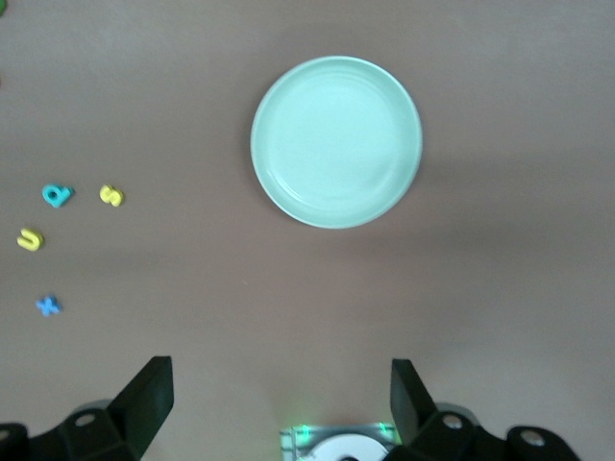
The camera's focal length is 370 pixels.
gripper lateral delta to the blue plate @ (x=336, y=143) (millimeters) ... 46 right
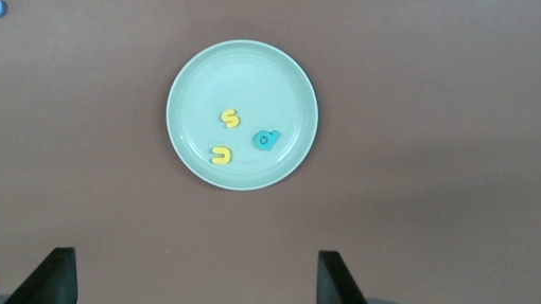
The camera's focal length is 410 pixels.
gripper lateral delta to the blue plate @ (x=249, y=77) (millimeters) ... 44 right
